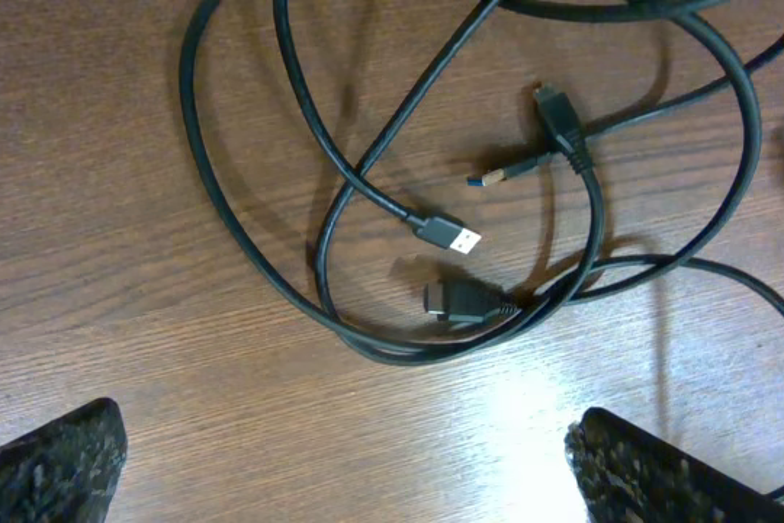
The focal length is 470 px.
I'm curious how wide the small plug at column 460, row 299 is. A rough figure will do.
2 cm
Where along the depth axis is the small plug at column 460, row 299, counting from the camera?
(A) 10 cm
(B) 22 cm
(C) 15 cm
B
